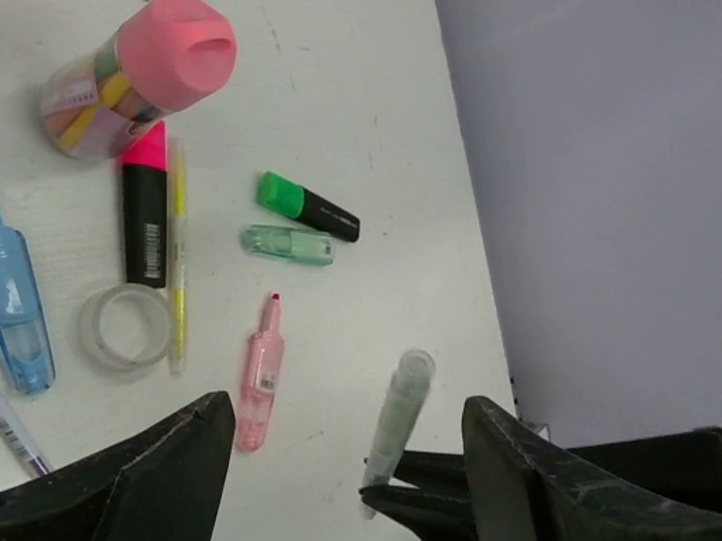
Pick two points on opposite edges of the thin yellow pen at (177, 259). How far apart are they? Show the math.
Actual size ≈ 15.3 cm
Opposite edges: (177, 139), (177, 373)
Size in the image = 373 - 139 = 234 px
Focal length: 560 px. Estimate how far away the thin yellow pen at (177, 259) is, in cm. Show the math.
Distance = focal length · actual size / size in the image = 560 · 15.3 / 234 = 36.6 cm
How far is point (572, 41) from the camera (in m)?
0.607
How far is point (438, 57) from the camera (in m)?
0.627
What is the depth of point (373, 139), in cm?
52.8
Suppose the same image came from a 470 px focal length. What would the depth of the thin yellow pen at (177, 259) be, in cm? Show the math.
Distance = focal length · actual size / size in the image = 470 · 15.3 / 234 = 30.7 cm
